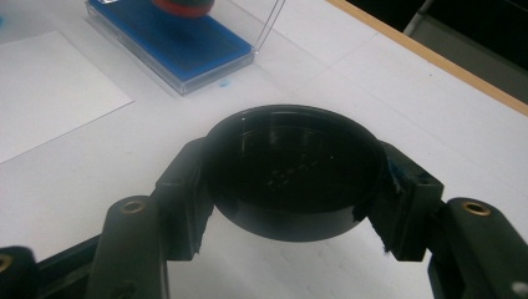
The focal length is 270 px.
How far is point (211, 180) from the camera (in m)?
0.086
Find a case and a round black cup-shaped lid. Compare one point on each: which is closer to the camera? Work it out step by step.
Case: pixel (193, 49), depth ≈ 23.5 cm
Round black cup-shaped lid: pixel (295, 162), depth ≈ 11.4 cm
Compare the depths: 11.4 < 23.5
Closer: round black cup-shaped lid
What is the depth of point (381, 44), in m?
0.362
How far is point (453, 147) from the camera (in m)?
0.259
